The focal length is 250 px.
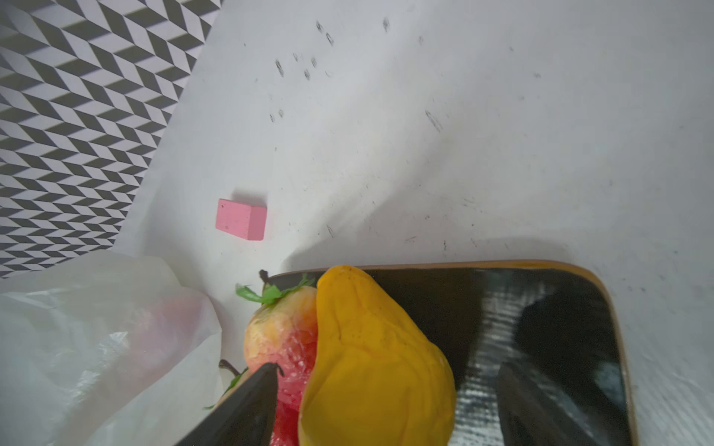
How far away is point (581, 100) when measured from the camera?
4.04 inches

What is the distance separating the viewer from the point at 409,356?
0.304 ft

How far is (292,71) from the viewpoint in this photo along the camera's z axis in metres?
0.210

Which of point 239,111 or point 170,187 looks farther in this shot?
point 170,187

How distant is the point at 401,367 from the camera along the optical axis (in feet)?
0.295

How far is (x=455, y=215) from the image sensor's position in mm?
130

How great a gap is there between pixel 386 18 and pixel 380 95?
4.6 cm

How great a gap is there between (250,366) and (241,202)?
145mm

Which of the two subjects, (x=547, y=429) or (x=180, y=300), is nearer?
(x=547, y=429)

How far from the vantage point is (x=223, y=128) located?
10.87 inches

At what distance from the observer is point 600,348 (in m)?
0.087

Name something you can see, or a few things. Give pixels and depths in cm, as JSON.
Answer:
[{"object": "strawberry", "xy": [282, 339], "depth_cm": 11.6}, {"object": "orange-yellow fruit", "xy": [371, 367], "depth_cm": 9.0}]

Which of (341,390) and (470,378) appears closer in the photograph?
(341,390)

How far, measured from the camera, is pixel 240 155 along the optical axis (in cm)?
25.4

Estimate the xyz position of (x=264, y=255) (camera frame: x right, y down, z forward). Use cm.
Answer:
(-9.2, 2.4, 22.3)

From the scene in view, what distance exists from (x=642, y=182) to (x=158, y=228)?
19.82 inches

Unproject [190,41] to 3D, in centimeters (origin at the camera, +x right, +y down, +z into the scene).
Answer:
(-23.2, -22.8, 32.7)

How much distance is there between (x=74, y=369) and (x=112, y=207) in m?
0.397
